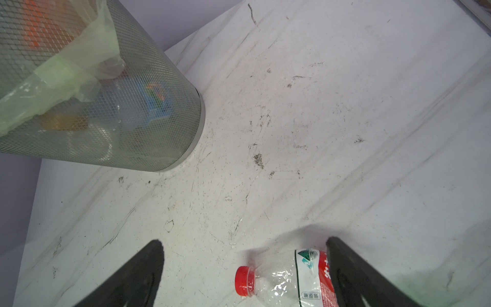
> Suppose a toy car drives from the bin at (106,124) straight to the photo's left side. Does it have to cross the middle of the photo?
no
> Would an arrow drawn from the gripper pointing away from the red-capped bottle at (287,279) aim to the left or right?
left
> Which vertical edge of the frame is the closest one to the bin at (106,124), right or left?
left
